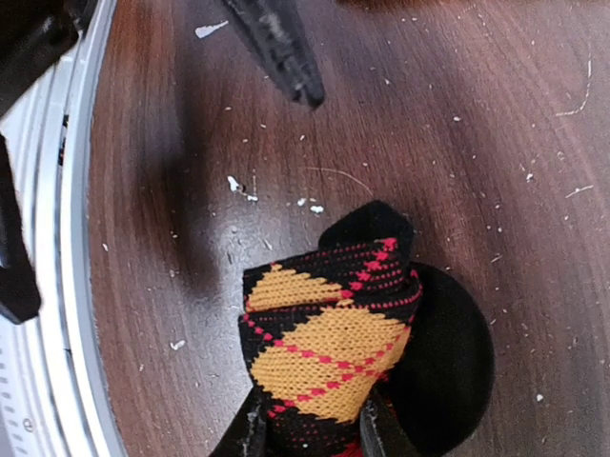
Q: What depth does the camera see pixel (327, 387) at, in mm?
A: I'd estimate 69 millimetres.
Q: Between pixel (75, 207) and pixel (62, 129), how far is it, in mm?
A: It comes to 69 millimetres.
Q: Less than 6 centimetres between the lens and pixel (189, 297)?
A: nope
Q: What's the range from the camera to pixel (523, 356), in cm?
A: Roughly 10.1 centimetres.
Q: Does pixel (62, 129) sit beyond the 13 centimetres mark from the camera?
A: yep
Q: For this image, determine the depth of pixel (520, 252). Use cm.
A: Approximately 10.9 centimetres.
